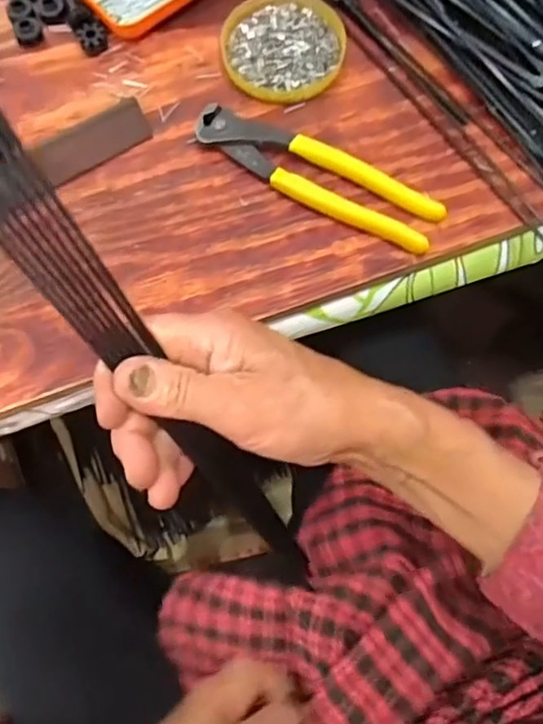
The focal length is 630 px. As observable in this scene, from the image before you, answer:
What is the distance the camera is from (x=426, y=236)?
1.272ft

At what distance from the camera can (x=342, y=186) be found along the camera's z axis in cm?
40.6

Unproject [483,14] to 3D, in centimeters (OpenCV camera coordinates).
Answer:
(14.1, -23.2, 42.2)

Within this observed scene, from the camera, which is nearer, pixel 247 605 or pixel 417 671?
pixel 417 671

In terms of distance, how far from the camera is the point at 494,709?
1.208 ft

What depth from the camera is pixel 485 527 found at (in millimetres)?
306

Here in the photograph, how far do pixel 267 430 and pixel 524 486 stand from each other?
4.78 inches

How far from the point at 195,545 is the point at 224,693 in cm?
71.1

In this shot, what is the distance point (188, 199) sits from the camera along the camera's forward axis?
40.6 cm

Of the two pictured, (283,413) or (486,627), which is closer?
(283,413)

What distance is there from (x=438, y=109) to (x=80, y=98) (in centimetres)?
24.2

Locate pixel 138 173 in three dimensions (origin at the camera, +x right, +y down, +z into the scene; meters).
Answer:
(-0.087, -0.123, 0.412)

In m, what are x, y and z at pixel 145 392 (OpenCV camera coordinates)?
(-0.057, 0.014, 0.284)

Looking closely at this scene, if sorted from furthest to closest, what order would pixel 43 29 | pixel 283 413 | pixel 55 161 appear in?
pixel 43 29 > pixel 55 161 > pixel 283 413

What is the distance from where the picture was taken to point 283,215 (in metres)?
0.400

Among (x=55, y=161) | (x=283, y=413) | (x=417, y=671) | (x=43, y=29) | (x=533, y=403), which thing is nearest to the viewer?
(x=283, y=413)

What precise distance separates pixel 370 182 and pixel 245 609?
0.934 ft

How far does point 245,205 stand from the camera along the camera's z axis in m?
0.404

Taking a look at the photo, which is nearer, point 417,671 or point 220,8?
point 417,671

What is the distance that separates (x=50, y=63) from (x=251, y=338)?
0.290 m

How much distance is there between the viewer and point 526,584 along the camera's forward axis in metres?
0.301

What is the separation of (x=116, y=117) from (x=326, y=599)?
1.083 feet

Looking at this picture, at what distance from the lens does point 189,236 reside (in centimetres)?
39.6
